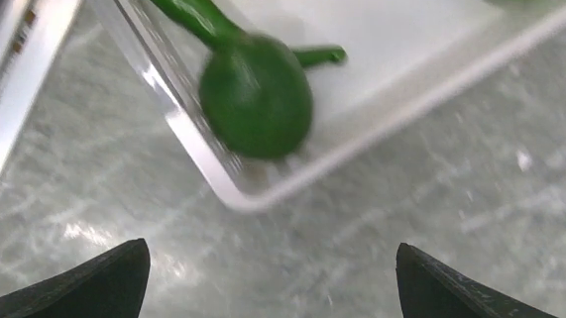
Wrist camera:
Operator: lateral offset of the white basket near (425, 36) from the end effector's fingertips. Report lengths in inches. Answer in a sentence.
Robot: The horizontal offset in the image from the tool tip to the white basket is 3.9 in to the right.
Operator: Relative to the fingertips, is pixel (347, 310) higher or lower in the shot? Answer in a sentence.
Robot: Pixel (347, 310) is lower in the shot.
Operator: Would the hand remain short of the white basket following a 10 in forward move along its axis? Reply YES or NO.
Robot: NO
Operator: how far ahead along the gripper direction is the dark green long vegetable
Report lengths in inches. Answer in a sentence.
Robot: In the gripper's forward direction, the gap from the tips to the dark green long vegetable measures 4.1 in.
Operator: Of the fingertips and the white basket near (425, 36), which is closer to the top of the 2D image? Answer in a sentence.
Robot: The white basket near (425, 36) is closer to the top edge than the fingertips.
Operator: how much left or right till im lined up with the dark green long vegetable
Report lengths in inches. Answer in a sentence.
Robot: For the fingers to line up with the dark green long vegetable, the hand should shift 0.5 in to the left.
